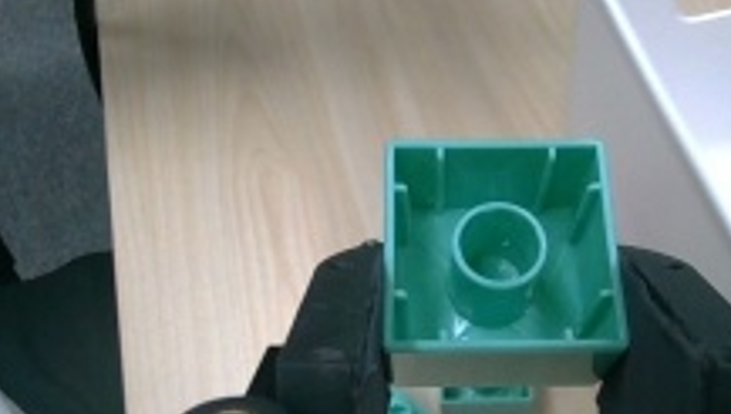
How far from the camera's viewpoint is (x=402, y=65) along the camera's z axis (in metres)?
0.366

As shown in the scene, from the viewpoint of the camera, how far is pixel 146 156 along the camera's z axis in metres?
0.354

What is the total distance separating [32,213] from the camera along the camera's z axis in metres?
1.170

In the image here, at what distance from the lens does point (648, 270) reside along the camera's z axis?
0.298 feet

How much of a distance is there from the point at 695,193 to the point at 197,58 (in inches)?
11.91

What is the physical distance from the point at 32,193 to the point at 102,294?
87.6 centimetres

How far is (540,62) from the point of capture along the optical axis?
35.5 centimetres

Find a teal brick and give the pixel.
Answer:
[496, 264]

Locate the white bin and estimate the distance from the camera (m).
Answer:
(661, 106), 0.140 m

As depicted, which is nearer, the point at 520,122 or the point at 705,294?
the point at 705,294

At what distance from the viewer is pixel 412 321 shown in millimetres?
109

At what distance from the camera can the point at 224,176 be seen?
34.1 centimetres

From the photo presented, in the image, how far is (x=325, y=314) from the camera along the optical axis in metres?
0.084

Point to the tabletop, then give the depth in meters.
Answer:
(227, 156), 0.348 meters

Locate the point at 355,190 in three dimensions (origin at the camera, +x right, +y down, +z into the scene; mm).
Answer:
(-4, -7, 326)

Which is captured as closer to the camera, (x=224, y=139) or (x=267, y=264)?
(x=267, y=264)

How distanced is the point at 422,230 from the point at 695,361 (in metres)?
0.057

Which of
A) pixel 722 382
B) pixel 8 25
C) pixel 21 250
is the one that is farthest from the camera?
pixel 8 25

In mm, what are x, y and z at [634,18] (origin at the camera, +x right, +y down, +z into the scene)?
(85, -59, 226)

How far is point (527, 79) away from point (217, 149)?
0.492ft
